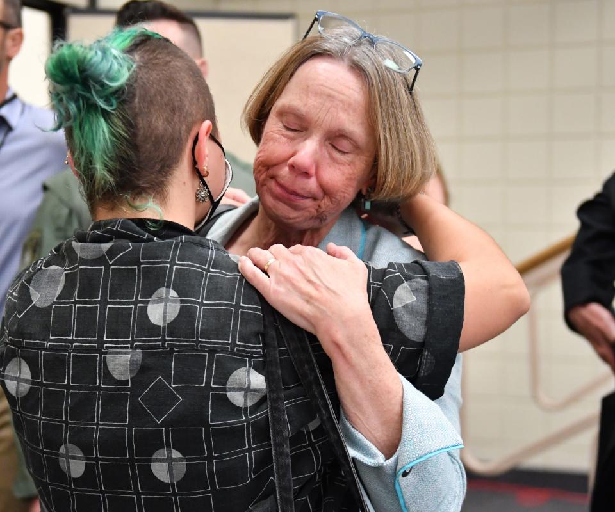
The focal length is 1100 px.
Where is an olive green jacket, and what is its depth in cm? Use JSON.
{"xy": [78, 216], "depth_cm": 210.2}
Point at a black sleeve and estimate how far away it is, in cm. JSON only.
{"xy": [419, 319], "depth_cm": 131.2}
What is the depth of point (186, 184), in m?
1.34
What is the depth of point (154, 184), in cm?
131.5
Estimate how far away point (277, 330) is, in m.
1.30
